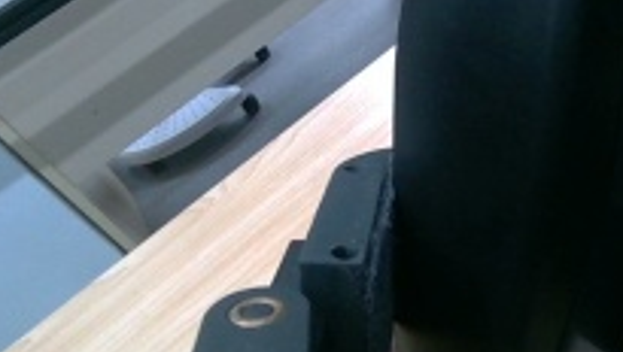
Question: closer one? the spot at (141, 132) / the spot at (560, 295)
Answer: the spot at (560, 295)

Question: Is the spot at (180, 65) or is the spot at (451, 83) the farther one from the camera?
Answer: the spot at (180, 65)

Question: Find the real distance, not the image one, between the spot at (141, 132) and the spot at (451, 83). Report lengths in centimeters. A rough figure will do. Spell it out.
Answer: one hundred fifty-three centimetres

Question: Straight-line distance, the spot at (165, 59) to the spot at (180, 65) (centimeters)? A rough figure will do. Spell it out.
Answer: four centimetres

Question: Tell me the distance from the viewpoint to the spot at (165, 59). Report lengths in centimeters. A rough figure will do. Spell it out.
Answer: one hundred fifty-three centimetres

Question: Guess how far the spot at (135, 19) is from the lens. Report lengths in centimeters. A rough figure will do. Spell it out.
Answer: one hundred forty-six centimetres

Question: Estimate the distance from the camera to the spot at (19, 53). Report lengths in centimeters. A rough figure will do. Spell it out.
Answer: one hundred thirty-eight centimetres

